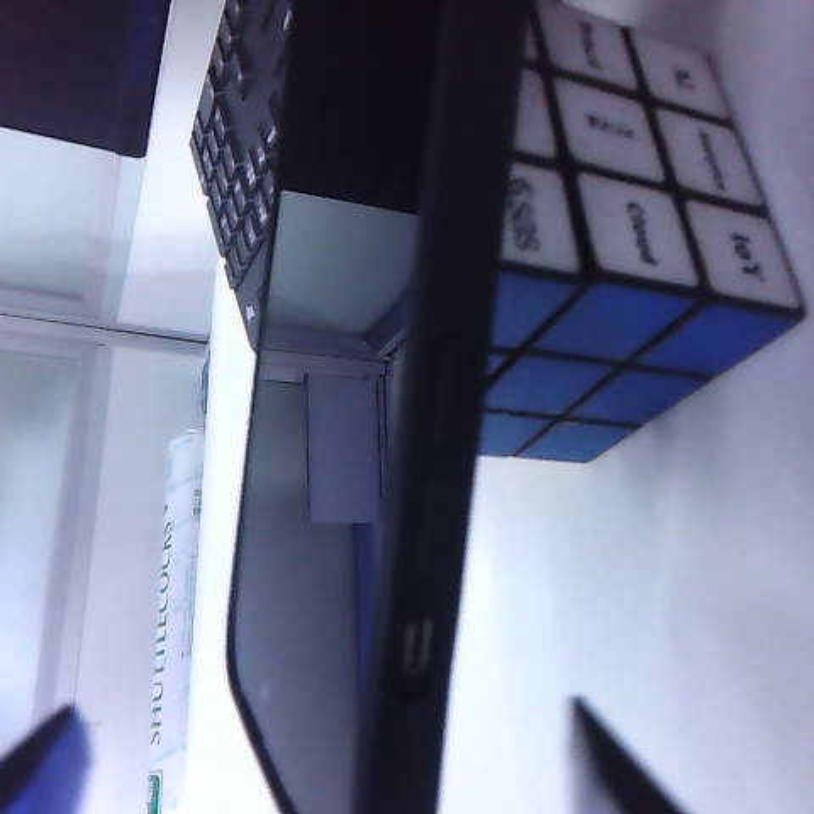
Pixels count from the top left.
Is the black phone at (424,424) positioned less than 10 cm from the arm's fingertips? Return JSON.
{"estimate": true}
